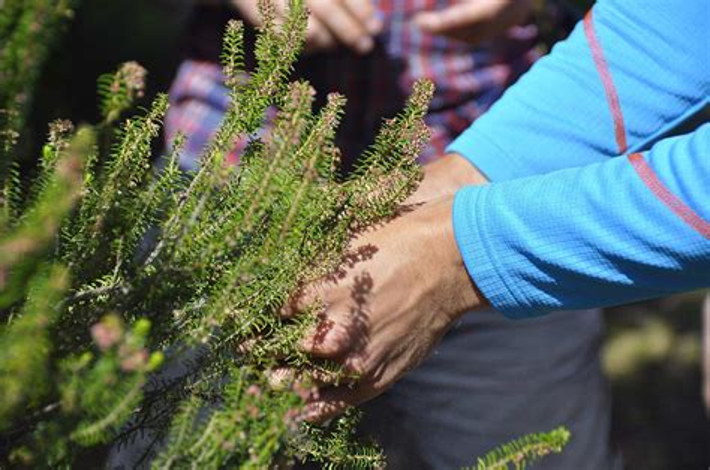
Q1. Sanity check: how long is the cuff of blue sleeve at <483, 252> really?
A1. 85 millimeters

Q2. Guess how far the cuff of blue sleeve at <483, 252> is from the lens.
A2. 938 millimeters

